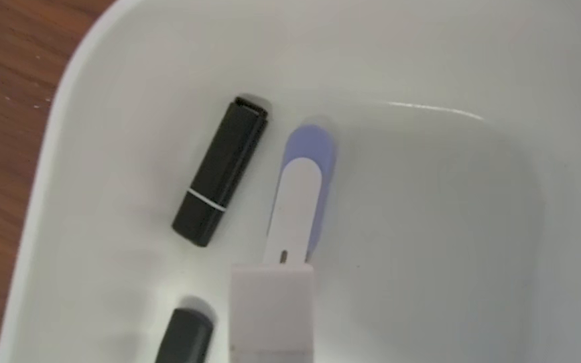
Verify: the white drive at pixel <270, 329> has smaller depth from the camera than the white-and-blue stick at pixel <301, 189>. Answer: Yes.
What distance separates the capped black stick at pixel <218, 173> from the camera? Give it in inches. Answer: I'd say 7.2 in.
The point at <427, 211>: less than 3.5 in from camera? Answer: No.
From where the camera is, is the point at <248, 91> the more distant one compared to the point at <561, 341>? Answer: Yes.
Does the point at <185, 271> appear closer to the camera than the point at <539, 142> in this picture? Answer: No.
